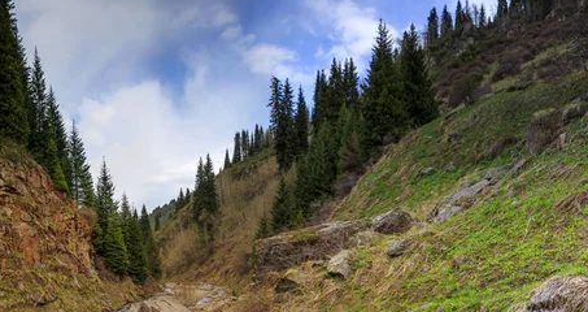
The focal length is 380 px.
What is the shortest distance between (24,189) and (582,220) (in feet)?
114

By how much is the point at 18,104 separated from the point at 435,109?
35964mm

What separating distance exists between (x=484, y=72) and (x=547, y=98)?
38.5m

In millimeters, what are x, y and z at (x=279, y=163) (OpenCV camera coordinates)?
(-2590, 1258, 68783)

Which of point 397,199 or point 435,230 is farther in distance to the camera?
point 397,199

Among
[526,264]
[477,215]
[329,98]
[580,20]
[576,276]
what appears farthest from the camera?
[329,98]

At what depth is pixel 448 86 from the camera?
54.7 meters

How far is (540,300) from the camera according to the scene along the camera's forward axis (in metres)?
4.09

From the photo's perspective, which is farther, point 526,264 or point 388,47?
point 388,47

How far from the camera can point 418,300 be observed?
6.56 m

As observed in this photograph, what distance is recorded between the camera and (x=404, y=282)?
7446mm

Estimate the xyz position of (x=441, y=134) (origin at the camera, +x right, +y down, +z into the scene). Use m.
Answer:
(8.49, -1.24, 22.34)

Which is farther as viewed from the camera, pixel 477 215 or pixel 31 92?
pixel 31 92

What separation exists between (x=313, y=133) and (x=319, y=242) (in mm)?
59621

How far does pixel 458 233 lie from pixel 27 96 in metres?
49.5

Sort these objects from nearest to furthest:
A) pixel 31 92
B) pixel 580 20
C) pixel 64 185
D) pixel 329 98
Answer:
pixel 580 20, pixel 64 185, pixel 31 92, pixel 329 98

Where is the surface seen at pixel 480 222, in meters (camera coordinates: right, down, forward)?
(3.98, 1.42, 8.34)

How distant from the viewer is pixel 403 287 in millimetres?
7296

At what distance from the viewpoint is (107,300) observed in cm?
3432

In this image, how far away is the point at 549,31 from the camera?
197 feet

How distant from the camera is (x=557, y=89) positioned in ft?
61.7

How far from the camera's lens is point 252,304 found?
947 cm

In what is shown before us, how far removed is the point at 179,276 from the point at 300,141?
99.7 ft
